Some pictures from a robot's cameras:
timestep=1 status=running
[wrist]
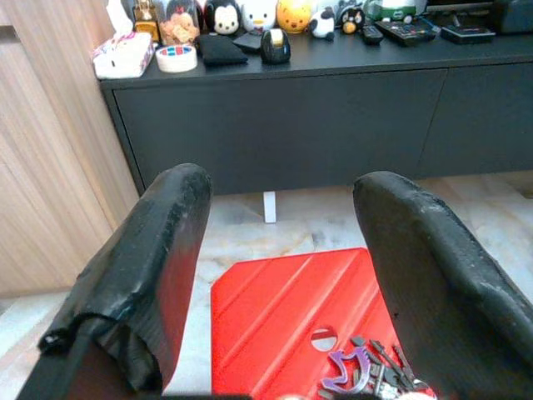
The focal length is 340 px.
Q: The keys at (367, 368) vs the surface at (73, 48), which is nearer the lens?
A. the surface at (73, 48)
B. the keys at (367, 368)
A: B.
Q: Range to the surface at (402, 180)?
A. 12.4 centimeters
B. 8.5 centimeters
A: B.
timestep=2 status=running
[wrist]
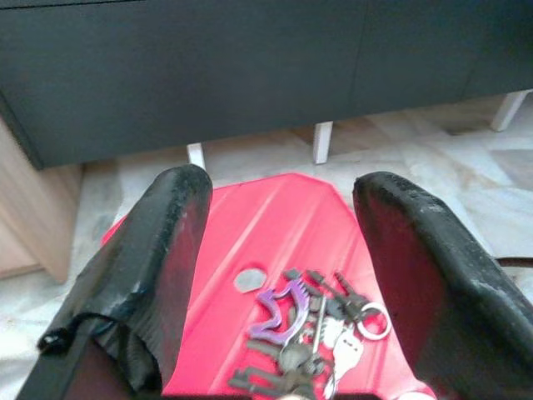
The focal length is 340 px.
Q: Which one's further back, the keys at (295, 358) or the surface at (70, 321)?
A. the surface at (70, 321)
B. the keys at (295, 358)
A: B.
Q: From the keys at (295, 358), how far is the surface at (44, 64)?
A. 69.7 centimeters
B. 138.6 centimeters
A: A.
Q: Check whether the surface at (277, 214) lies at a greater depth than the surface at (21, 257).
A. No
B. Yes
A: A.
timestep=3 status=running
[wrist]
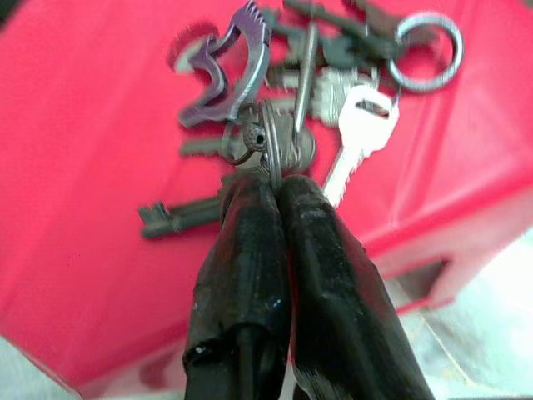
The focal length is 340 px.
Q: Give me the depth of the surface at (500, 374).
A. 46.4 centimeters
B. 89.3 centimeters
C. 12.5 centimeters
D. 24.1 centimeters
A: A.
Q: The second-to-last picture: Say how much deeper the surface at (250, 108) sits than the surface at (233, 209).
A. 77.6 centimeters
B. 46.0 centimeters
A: B.
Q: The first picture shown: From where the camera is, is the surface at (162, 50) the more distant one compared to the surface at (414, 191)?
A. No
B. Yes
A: B.
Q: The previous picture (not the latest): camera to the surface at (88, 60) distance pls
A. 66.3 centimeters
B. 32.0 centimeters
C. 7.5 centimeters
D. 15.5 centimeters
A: A.
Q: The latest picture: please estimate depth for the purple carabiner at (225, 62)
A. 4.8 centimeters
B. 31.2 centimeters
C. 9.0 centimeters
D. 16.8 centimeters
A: D.
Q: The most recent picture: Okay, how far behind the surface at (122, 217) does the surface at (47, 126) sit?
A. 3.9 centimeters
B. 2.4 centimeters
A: A.
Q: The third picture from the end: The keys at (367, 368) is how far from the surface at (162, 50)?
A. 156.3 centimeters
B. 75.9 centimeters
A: B.
